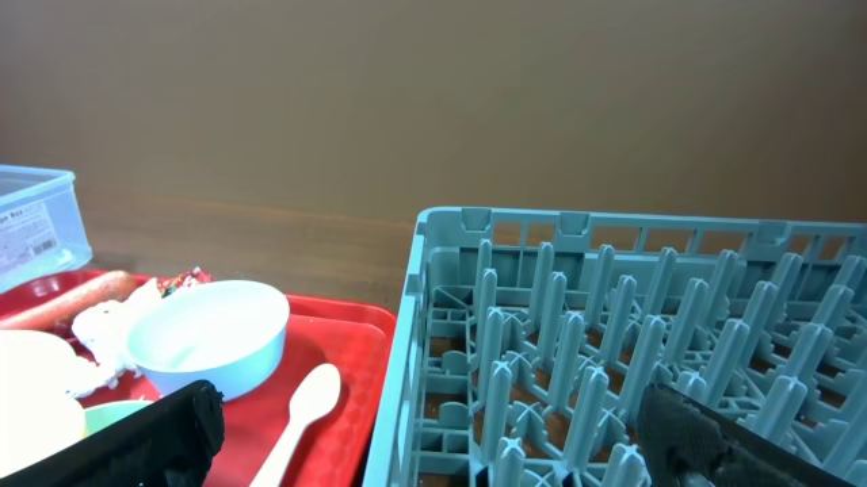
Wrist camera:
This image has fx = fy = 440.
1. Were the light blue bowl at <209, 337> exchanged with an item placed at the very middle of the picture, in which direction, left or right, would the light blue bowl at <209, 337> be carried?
right
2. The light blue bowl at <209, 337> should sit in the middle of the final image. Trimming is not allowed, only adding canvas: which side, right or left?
left
